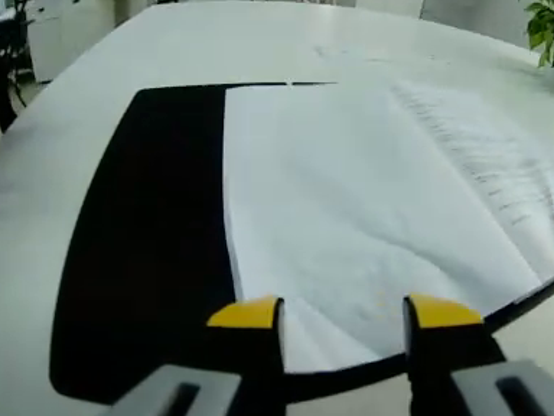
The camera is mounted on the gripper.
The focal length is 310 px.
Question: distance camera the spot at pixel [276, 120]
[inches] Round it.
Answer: ~11 in.

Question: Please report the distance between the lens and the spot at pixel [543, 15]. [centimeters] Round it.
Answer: ~46 cm.

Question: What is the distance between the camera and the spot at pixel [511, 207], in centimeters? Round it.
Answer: ~19 cm.

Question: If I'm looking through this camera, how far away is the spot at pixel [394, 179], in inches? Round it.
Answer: ~8 in.

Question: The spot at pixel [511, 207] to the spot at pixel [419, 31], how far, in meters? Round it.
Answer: ~0.76 m.

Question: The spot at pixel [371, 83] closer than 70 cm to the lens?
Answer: Yes.

